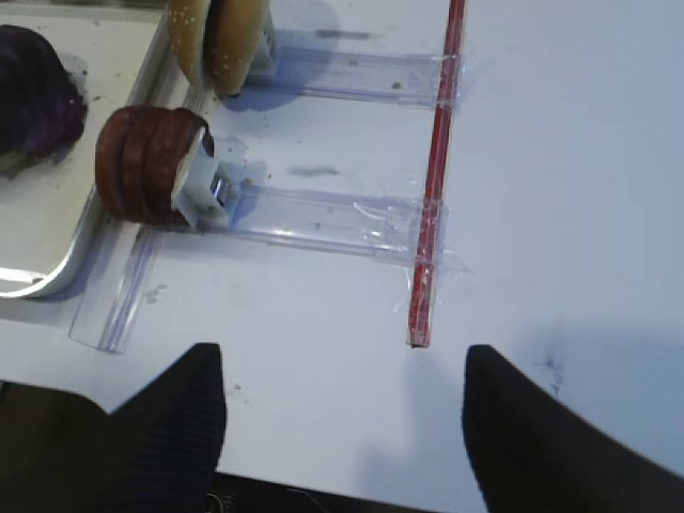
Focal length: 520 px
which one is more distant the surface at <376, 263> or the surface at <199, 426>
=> The surface at <376, 263> is deeper.
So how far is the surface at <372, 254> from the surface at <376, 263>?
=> The distance is about 6 millimetres.
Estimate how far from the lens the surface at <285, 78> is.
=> Its depth is about 355 millimetres.
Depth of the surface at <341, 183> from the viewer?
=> The camera is 320 millimetres from the surface at <341, 183>.
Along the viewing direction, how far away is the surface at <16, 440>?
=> The camera is 282 millimetres from the surface at <16, 440>.
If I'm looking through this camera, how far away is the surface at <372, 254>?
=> 301 millimetres from the camera.
